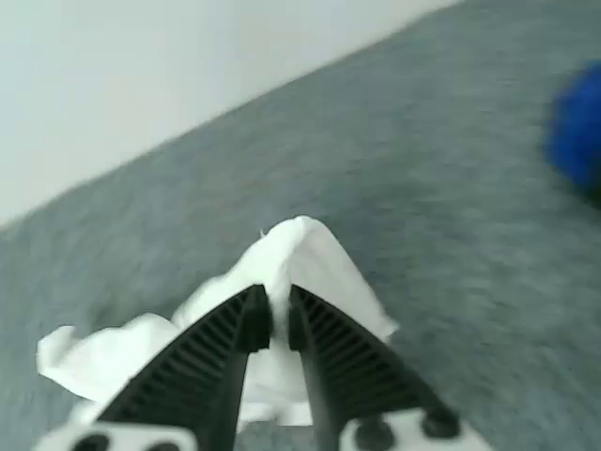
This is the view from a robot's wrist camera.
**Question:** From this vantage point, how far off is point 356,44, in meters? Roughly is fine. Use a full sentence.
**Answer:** The z-distance from the camera to point 356,44 is 0.48 meters.

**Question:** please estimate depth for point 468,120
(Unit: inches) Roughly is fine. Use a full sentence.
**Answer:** The depth of point 468,120 is 17 inches.

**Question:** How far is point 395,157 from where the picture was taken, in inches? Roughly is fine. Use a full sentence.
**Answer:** Relative to the camera, point 395,157 sits at a depth of 16 inches.

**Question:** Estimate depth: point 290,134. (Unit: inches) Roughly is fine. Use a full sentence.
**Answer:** Relative to the camera, point 290,134 sits at a depth of 18 inches.

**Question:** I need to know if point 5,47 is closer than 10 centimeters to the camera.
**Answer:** no

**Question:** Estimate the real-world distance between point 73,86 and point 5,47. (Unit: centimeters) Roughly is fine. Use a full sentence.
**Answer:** The direct distance between point 73,86 and point 5,47 works out to 6 centimeters.

